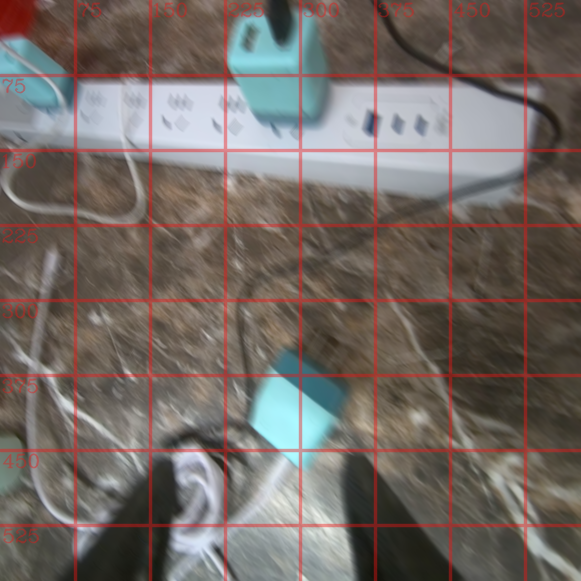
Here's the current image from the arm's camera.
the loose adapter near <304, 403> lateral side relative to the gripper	right
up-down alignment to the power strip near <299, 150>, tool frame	up 0.07 meters
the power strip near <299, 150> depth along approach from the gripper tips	0.14 meters
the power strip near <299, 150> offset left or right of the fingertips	right 0.02 meters
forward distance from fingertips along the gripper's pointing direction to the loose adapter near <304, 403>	0.06 meters
